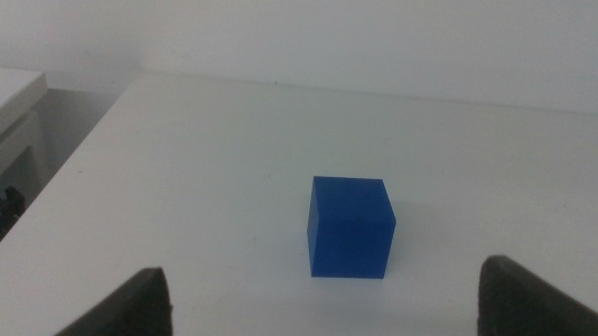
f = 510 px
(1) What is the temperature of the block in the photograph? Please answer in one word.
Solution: Unknown
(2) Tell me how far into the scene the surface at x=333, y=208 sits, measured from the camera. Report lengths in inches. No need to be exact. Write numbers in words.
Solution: thirteen inches
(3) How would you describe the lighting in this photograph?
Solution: The lighting is soft and somewhat dim, with only faint shadows.
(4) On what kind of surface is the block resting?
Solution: A plain white, flat surface
